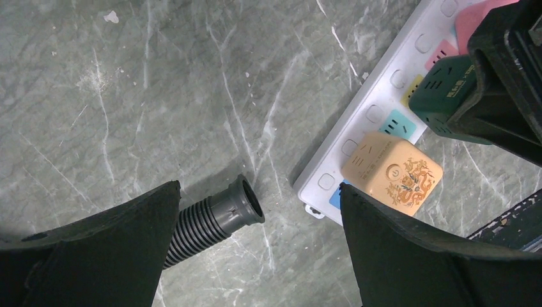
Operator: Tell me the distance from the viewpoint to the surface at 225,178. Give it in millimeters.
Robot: It's roughly 302 millimeters from the lens.
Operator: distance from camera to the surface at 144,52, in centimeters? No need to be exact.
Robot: Approximately 27 centimeters.
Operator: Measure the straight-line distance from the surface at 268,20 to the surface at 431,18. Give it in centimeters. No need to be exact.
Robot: I'd say 16 centimeters.
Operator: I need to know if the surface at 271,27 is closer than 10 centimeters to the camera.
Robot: no
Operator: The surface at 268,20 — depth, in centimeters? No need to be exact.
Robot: 28 centimeters.
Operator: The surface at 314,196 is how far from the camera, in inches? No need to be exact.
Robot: Looks like 11 inches.
